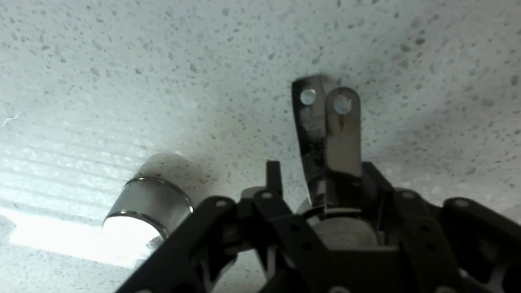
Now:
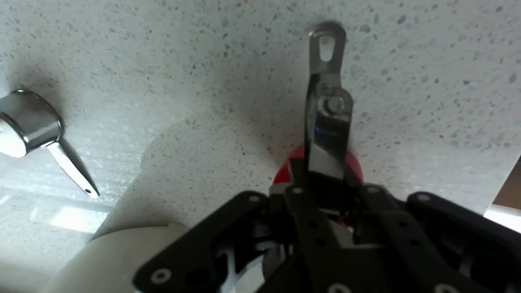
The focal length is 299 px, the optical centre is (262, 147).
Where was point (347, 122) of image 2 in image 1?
moved
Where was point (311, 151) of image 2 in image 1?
moved
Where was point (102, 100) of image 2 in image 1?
hidden
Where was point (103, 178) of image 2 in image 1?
hidden
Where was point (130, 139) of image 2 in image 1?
hidden
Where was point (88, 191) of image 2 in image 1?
hidden
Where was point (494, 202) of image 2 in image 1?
out of view
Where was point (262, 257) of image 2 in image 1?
on the gripper
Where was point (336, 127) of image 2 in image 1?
moved
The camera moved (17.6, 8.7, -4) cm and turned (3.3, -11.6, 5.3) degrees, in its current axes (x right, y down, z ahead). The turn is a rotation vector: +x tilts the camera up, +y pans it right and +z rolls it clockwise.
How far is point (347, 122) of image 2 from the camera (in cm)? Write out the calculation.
In image 1: it moved, so can't triangulate
Estimated depth: about 14.6 cm
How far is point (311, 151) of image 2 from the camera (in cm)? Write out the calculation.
In image 1: it moved, so can't triangulate
Estimated depth: about 14.8 cm
